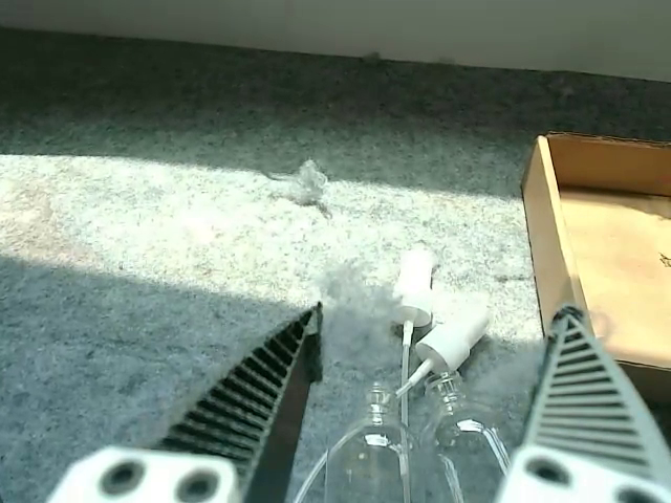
the point at (x=480, y=316) or the point at (x=221, y=467) nearer camera: the point at (x=221, y=467)
distance the point at (x=610, y=20) to the point at (x=617, y=155): 0.140 meters
estimated depth of the point at (x=617, y=155): 0.300 meters
